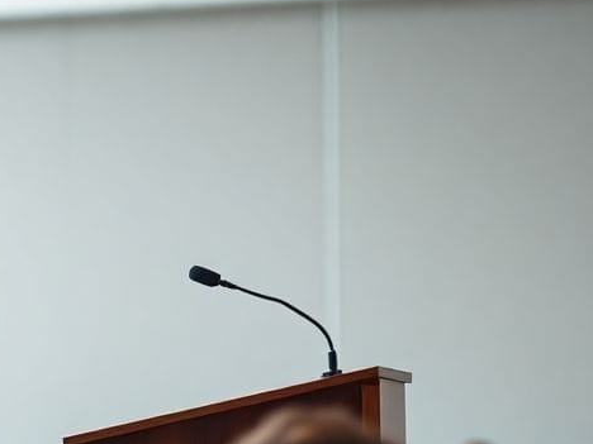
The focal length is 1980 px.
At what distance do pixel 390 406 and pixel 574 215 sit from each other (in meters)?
6.48

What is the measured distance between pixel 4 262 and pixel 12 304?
21 centimetres

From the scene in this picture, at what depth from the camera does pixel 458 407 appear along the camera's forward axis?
9.17 metres

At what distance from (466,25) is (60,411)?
2700mm

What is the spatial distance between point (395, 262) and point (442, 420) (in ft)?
2.55

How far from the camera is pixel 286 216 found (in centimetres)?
949

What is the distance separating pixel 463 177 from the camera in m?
9.32

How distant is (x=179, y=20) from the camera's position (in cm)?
971

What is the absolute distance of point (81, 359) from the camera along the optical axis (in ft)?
31.5

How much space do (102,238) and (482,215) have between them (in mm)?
1864

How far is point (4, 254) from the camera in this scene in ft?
32.1

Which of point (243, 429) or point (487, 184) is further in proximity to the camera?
point (487, 184)

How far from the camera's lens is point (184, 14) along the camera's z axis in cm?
970

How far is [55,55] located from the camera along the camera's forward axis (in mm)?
9844

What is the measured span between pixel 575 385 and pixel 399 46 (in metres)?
1.80

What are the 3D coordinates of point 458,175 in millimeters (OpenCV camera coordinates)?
(756, -219, 9330)

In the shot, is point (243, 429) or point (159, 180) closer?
point (243, 429)

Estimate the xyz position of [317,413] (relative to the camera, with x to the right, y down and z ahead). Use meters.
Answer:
(0.01, 0.13, 1.38)

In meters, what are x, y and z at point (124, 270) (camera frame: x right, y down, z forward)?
(-0.84, 0.23, 9.63)

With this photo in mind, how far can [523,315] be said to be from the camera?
30.1ft
